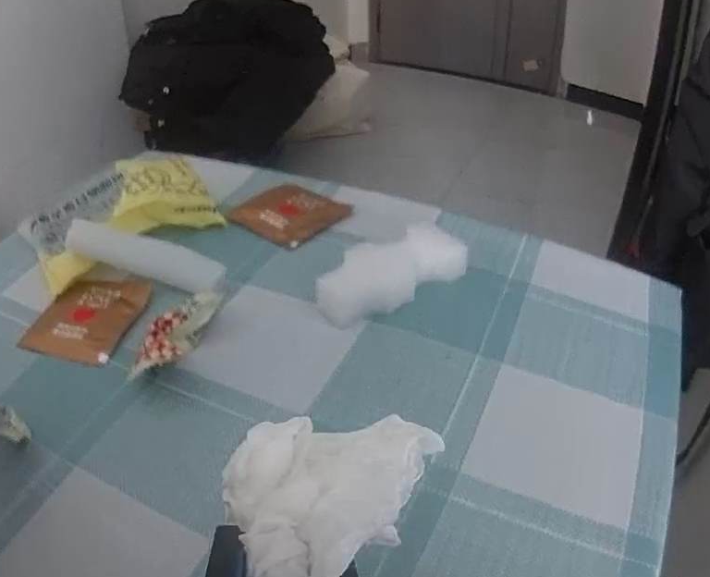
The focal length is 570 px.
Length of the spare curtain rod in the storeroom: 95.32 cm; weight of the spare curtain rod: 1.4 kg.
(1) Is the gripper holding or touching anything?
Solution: It seems to be holding or touching a crumpled white tissue or cloth.
(2) Depth check: which is nearer the camera, the checked tabletop seen at (546, 403) or pixel (80, 516)?
Solution: pixel (80, 516)
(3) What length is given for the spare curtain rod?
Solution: 95.32 cm
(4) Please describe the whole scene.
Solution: A table covered with a checked cloth has brown packets with red marks, a yellow wrapper and some white items lying on it. A crumpled white tissue or cloth is at the front, by a dark part at the bottom edge. Behind the table are a pale shiny floor, a large black bundle by the wall and a door.
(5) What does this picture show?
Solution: It shows a table with a green and white checked cloth, with wrappers, small packets and crumpled white material scattered on it.
